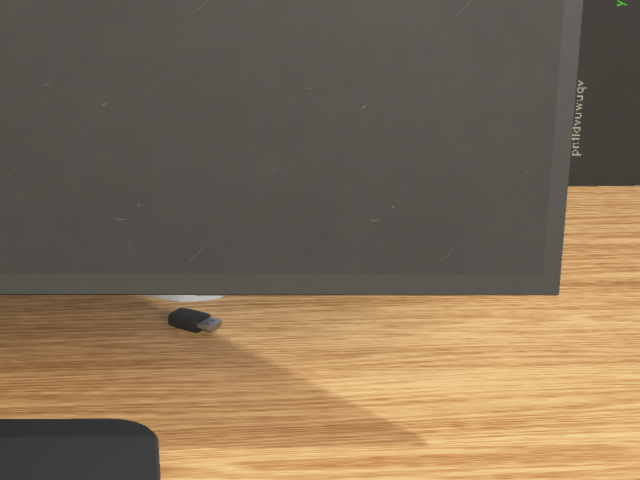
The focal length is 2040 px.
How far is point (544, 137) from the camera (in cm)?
97.8
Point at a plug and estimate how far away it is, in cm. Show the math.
Pixel: (193, 320)
Edge pixels: (169, 315), (219, 327)
Size in the image = sqrt((219 - 169)^2 + (327 - 315)^2) = 51 px
Real size: about 3.2 cm
Distance from the camera = focal length * real size / size in the image = 2040 * 3.2 / 51 = 128.0 cm
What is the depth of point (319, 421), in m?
1.13
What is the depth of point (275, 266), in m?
0.99
